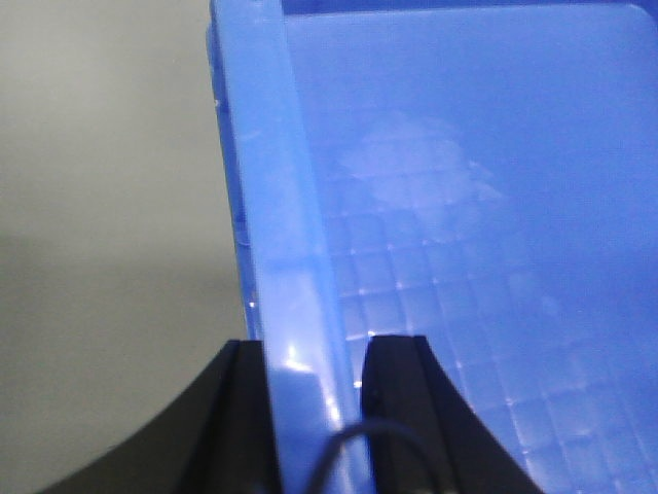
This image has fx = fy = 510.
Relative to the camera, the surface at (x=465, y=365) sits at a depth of 0.270 m.
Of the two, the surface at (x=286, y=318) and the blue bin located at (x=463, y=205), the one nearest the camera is the surface at (x=286, y=318).
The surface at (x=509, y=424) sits 0.264 m from the camera.
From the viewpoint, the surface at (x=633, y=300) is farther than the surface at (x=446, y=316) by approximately 0.053 m.
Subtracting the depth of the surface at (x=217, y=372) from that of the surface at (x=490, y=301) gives 0.175 m.
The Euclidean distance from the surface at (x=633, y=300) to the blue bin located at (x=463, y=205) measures 0.129 m.
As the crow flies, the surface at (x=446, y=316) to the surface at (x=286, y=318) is 0.173 m.
